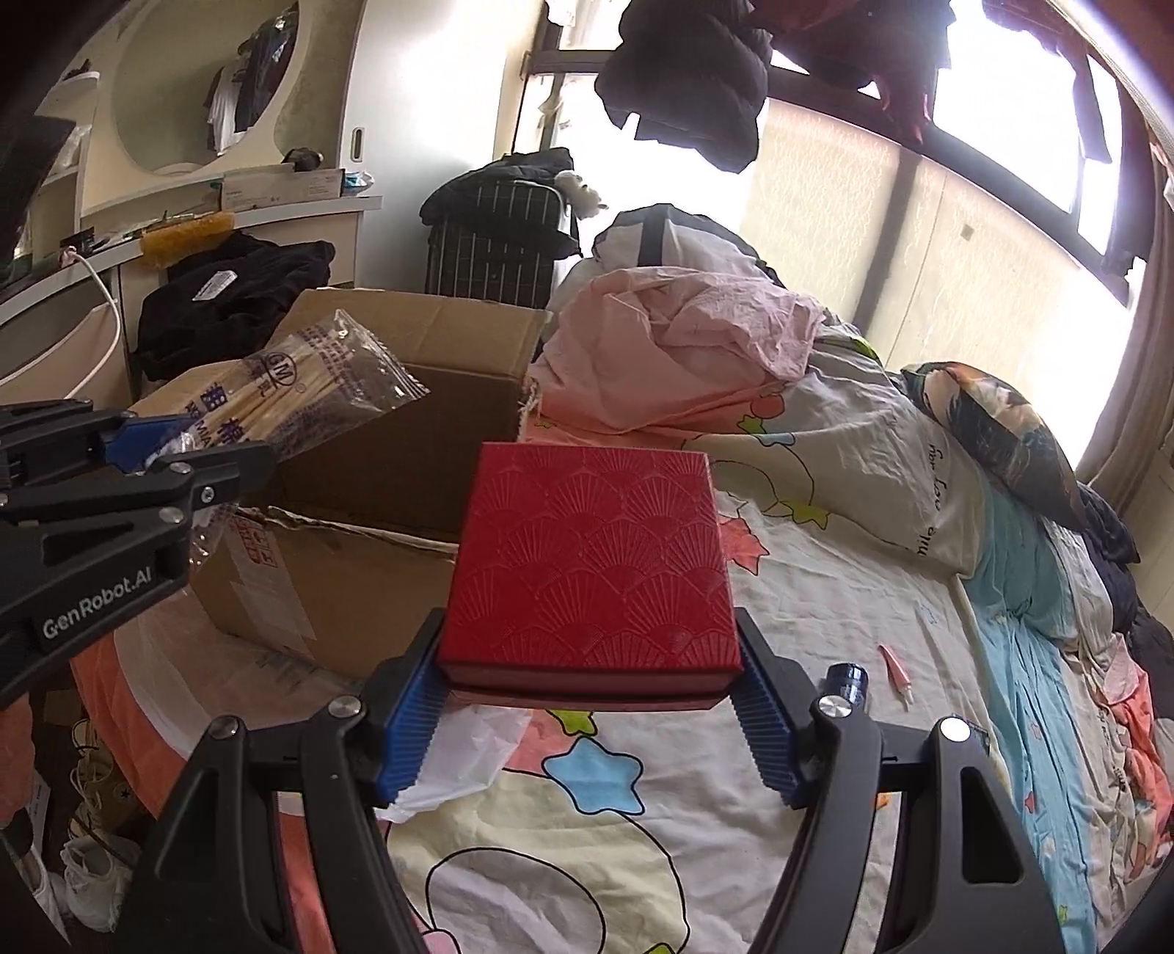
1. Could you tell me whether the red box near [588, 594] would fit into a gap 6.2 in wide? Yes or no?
yes
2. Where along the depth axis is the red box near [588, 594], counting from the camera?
10.0 cm
